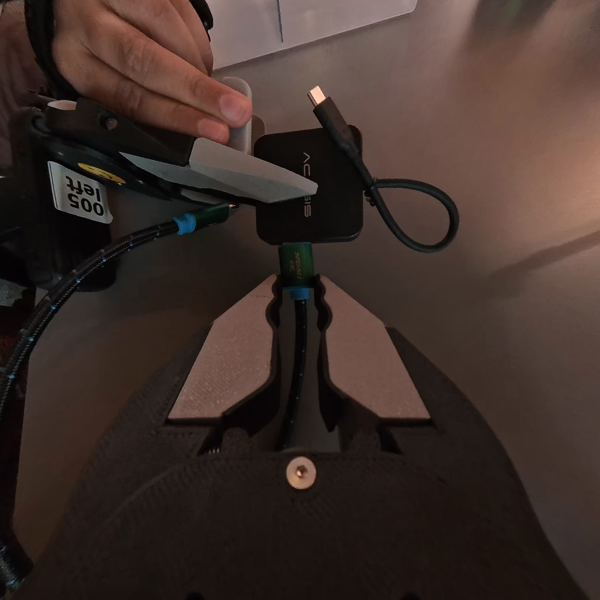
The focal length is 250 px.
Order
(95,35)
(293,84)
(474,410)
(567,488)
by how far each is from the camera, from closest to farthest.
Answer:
(474,410)
(95,35)
(567,488)
(293,84)

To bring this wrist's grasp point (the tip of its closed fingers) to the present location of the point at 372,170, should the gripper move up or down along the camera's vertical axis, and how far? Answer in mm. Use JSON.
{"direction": "up", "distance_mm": 91}

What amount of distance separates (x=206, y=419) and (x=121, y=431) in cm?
2.0

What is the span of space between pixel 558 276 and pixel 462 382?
98mm

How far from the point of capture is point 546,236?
17.5 cm

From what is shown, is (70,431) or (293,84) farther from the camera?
(293,84)

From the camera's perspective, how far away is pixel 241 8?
0.710ft

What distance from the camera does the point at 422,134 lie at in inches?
8.22

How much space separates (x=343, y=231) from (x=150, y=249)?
0.517ft

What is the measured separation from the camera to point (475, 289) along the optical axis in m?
0.170

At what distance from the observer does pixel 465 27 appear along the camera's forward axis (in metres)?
0.237

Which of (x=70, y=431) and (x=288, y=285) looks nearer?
(x=288, y=285)

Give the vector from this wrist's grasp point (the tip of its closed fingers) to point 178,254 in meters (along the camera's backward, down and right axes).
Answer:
(-0.046, -0.022, -0.095)

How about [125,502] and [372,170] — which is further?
[372,170]

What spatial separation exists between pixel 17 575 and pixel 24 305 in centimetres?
33.5

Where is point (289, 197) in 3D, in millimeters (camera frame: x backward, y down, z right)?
(-139, -56, -6)

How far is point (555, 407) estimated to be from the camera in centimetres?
14.7

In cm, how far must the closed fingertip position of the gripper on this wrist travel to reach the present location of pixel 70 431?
18.4

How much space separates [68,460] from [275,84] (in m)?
0.343

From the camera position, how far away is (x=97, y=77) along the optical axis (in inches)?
4.81

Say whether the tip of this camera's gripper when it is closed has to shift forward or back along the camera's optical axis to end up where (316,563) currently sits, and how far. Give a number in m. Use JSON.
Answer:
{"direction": "back", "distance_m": 0.114}

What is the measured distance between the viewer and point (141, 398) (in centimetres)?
6.8

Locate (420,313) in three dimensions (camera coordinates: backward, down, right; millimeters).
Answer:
(-169, 9, 81)

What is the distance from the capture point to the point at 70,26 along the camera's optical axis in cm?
11.7

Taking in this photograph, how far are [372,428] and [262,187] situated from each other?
0.122 metres

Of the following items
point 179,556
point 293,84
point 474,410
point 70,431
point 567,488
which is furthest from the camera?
point 293,84

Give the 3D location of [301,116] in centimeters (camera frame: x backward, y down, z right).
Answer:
(-22.6, -16.5, 0.1)
